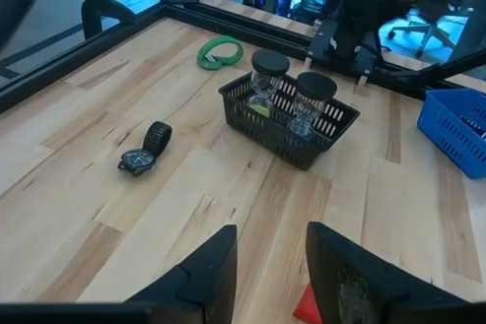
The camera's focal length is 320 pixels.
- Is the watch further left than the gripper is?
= yes
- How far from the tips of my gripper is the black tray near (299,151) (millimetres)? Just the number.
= 284
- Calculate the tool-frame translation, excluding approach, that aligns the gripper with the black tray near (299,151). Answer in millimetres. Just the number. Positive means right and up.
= [53, -43]
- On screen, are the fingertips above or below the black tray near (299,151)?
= below
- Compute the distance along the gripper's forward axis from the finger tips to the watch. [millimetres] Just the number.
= 236
